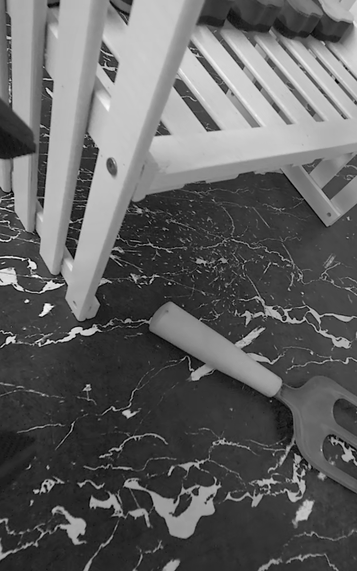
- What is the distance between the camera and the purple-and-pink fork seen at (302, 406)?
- 0.267 metres
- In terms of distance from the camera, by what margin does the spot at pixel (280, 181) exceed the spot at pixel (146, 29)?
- 0.308 metres
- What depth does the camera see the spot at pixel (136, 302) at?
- 0.275 metres
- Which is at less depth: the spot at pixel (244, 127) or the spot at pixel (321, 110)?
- the spot at pixel (244, 127)
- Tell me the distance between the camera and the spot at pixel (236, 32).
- 0.264 metres
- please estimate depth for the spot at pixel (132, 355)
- 0.253 metres
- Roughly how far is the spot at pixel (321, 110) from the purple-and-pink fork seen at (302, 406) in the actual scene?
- 0.225 metres
